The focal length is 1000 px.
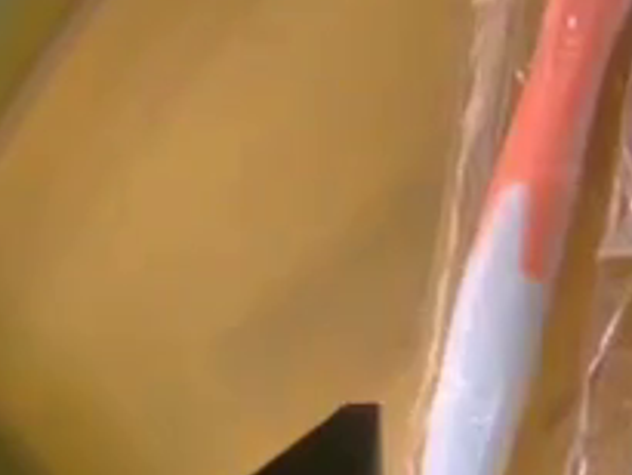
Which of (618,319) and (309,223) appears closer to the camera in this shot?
(618,319)

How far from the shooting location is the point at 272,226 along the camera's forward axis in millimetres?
151

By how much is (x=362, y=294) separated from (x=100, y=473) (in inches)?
2.35

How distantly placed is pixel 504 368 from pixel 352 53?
49 millimetres

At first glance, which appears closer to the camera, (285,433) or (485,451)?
(485,451)

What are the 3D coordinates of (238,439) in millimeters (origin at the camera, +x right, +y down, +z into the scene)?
(-12, 32, 157)

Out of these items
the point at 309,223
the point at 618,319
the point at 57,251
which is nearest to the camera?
the point at 618,319

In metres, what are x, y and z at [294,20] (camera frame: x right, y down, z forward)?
(-0.003, -0.031, 0.145)

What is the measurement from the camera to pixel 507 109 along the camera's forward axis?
0.128 meters

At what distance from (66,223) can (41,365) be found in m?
0.025

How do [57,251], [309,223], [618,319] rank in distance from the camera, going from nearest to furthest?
[618,319]
[309,223]
[57,251]

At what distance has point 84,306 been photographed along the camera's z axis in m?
0.170

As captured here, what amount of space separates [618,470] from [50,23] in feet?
0.362

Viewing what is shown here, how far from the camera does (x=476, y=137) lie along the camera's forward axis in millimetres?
132

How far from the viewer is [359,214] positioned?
143 millimetres

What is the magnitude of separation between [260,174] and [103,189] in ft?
0.096

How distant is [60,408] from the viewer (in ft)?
0.572

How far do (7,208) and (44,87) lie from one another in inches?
0.86

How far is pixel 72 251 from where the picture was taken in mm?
169

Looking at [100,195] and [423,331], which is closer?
[423,331]

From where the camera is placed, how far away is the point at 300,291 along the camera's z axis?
5.87 inches

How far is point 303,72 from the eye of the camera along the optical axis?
0.146 meters

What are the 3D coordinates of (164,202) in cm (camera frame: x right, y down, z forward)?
(-2.3, -0.5, 16.0)
